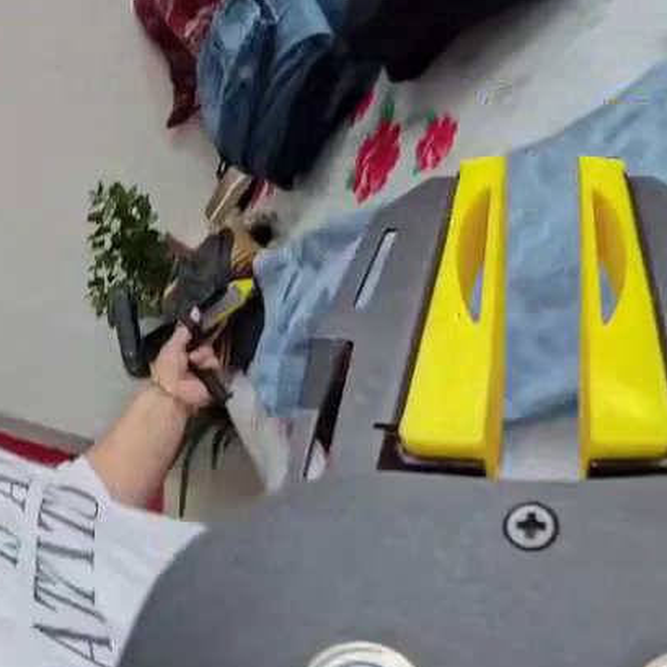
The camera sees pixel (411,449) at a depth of 2.8 in.
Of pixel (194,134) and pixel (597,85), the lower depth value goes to pixel (597,85).
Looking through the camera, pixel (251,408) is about 32.1 in away.
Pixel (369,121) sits 25.7 in from the camera.
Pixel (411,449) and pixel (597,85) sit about 12.6 in from each other.
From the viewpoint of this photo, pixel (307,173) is 34.7 in away.
